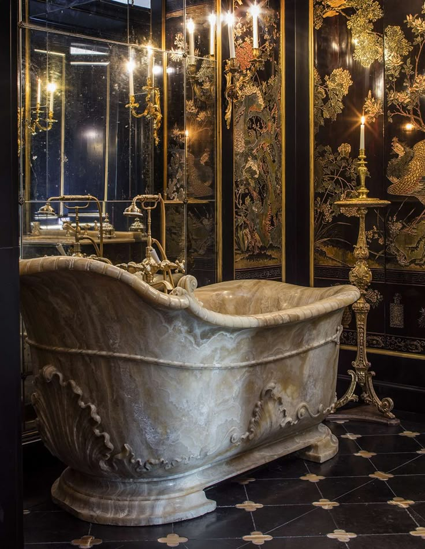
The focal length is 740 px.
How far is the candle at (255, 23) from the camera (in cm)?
384.2
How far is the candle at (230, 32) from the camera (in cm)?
364.5
